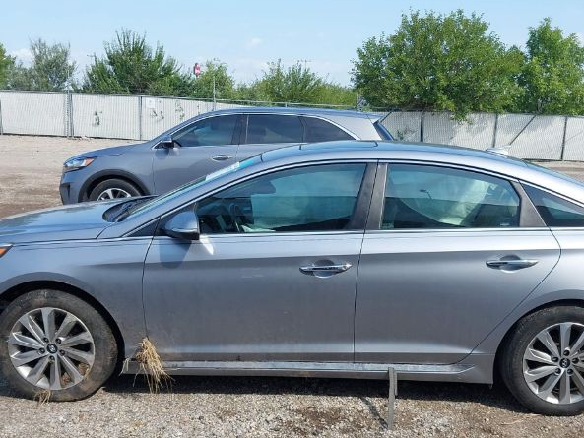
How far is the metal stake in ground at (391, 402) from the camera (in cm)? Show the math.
Edges: (393, 367), (390, 430)
True span: about 37.4 cm
Apparent span = sqrt((393 - 390)^2 + (430 - 367)^2) = 63 px
Focal length: about 710 px
Depth = focal length * true span / apparent span = 710 * 37.4 / 63 = 421.5 cm
